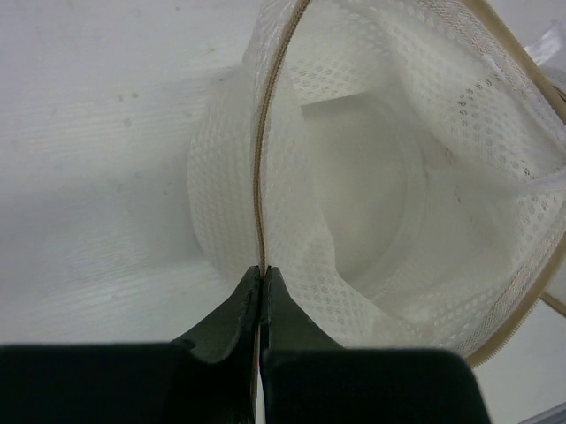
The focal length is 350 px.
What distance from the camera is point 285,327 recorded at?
8.4 centimetres

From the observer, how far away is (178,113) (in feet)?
0.666

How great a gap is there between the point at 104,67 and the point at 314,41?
118 mm

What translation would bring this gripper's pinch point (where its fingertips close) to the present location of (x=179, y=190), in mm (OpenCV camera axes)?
(-58, -39, 63)

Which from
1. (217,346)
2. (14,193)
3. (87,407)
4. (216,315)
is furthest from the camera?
(14,193)

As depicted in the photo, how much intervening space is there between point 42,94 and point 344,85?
0.170 metres

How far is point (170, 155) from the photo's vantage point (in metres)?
0.206

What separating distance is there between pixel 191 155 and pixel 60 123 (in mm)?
71

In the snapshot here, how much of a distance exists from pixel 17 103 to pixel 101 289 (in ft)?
0.367

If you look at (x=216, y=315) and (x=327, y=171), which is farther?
(x=327, y=171)

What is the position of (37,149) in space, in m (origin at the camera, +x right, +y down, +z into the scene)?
(-0.138, -0.036, 0.187)

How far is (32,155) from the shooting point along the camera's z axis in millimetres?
186

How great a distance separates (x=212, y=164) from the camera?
0.199 m

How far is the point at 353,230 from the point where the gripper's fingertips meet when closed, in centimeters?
10.9

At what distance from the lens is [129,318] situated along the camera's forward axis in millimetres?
216

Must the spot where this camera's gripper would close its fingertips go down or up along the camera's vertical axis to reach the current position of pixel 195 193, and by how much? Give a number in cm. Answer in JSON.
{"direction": "up", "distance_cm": 3.8}

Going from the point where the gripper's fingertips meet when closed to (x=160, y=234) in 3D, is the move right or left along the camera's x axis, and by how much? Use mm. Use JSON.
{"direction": "left", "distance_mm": 71}

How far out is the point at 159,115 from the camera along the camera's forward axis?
0.200 metres

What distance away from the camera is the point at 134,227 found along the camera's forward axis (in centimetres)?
20.7

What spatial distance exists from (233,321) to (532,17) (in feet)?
1.036

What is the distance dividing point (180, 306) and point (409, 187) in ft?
0.576

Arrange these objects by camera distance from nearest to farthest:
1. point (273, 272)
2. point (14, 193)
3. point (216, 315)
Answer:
point (216, 315) < point (273, 272) < point (14, 193)

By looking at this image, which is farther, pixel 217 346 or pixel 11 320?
pixel 11 320

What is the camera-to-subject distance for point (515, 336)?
1.020ft

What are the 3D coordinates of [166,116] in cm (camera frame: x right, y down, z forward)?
(-7.2, -5.8, 20.2)

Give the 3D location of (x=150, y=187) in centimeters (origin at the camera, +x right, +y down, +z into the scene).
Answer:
(-8.3, -1.6, 20.6)
